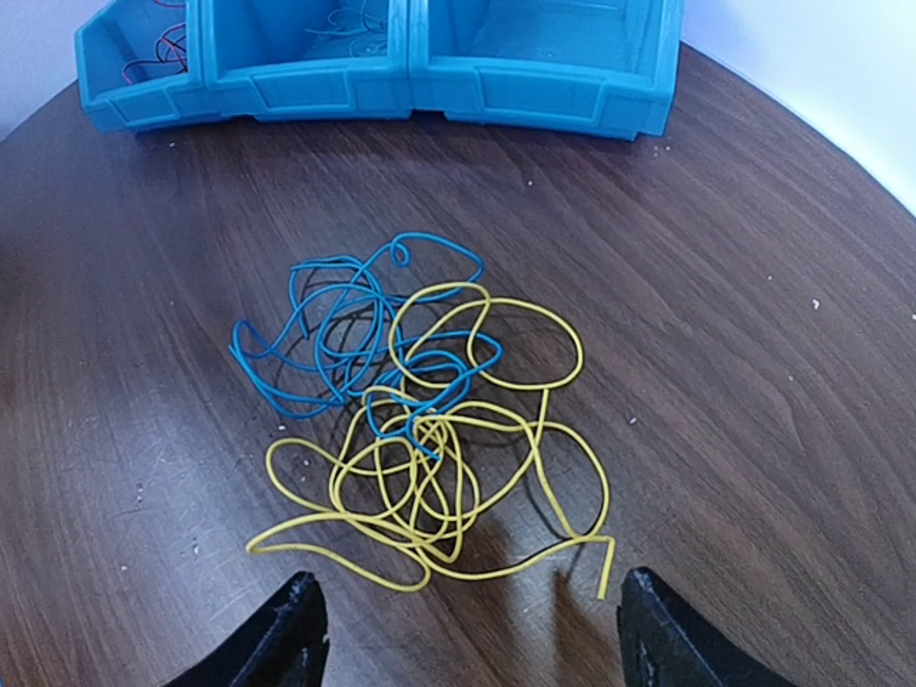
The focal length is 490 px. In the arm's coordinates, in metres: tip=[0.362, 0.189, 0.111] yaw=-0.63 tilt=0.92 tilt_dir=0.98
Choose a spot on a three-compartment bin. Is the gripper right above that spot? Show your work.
Three-compartment bin: at (252, 50)
Where the gripper would land: (486, 593)
Error right in the image ≈ -0.162 m
Error up in the image ≈ 0.340 m
Image right, in the arm's axes = (cos(yaw), sin(yaw)) = (cos(-0.63), sin(-0.63)) = (0.808, -0.589)
Image up, in the arm's axes = (-sin(yaw), cos(yaw)) = (0.589, 0.808)
Move = error right * image right + error up * image up = -0.162 * (0.808, -0.589) + 0.340 * (0.589, 0.808) = (0.069, 0.370) m
Target = tip + move = (0.362, 0.189) + (0.069, 0.370) = (0.431, 0.559) m
Length of the move = sqrt(0.069^2 + 0.370^2) = 0.376 m
Lined up (within 0.02 m)? 0.376 >= 0.02, so no
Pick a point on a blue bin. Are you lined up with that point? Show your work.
Blue bin: at (541, 70)
Where the gripper would land: (486, 593)
Error right in the image ≈ 0.041 m
Error up in the image ≈ 0.251 m
Image right, in the arm's axes = (cos(yaw), sin(yaw)) = (cos(-0.63), sin(-0.63)) = (0.808, -0.589)
Image up, in the arm's axes = (-sin(yaw), cos(yaw)) = (0.589, 0.808)
Move = error right * image right + error up * image up = 0.041 * (0.808, -0.589) + 0.251 * (0.589, 0.808) = (0.181, 0.179) m
Target = tip + move = (0.362, 0.189) + (0.181, 0.179) = (0.543, 0.368) m
Length of the move = sqrt(0.181^2 + 0.179^2) = 0.255 m
Lined up (within 0.02 m)? 0.255 >= 0.02, so no
